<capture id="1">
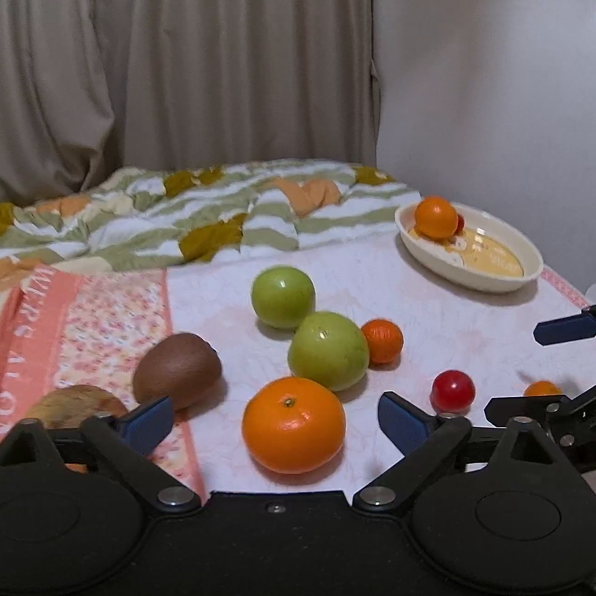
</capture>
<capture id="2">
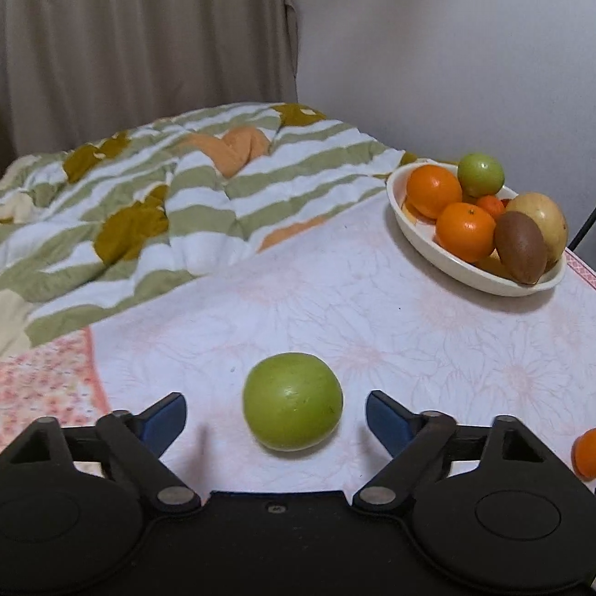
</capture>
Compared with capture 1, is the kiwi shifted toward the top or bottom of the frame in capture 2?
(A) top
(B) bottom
A
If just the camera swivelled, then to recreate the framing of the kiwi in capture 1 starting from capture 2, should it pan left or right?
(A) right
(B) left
A
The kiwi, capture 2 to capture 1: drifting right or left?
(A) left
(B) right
A
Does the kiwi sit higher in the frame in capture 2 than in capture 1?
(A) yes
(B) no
A
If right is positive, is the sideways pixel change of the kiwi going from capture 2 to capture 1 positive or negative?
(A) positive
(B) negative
B
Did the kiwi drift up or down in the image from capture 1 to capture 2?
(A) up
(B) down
A
